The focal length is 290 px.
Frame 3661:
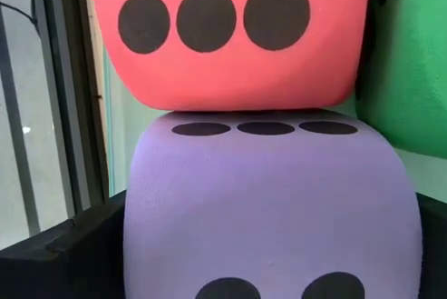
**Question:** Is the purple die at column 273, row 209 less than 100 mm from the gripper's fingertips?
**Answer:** yes

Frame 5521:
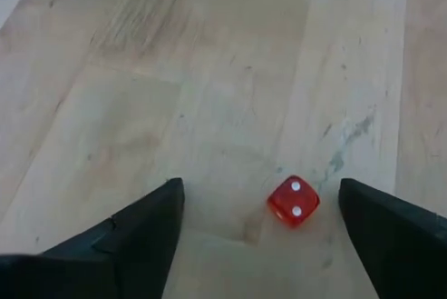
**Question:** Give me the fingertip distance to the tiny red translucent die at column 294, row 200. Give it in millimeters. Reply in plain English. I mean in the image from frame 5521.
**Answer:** Around 17 mm to the tiny red translucent die at column 294, row 200.

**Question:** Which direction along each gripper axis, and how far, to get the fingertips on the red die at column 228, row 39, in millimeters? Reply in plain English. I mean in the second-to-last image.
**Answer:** 12 mm to the left, 54 mm up and 23 mm back, relative to the hand.

